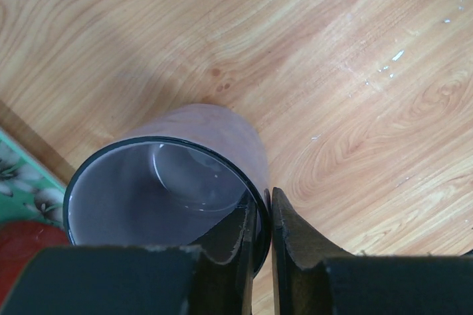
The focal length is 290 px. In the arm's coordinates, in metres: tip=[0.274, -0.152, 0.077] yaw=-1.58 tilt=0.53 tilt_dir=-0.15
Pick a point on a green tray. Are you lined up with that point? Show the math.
Green tray: pixel (22, 191)
Going straight down, the gripper lands at: (257, 155)
Offset right in the picture ≈ -0.168 m
Offset up in the picture ≈ -0.028 m
Picture right, in the arm's axes = (cos(yaw), sin(yaw)) = (cos(-1.58), sin(-1.58)) = (-0.009, -1.000)
Picture up, in the arm's axes = (-sin(yaw), cos(yaw)) = (1.000, -0.009)
Move = offset right × picture right + offset up × picture up = -0.168 × (-0.009, -1.000) + (-0.028) × (1.000, -0.009) = (-0.026, 0.168) m
Goal = tip + move = (0.274, -0.152) + (-0.026, 0.168) = (0.248, 0.016) m
Length of the move = √((-0.026)² + 0.168²) = 0.170 m
Lined up (within 0.02 m)? 0.170 ≥ 0.02, so no
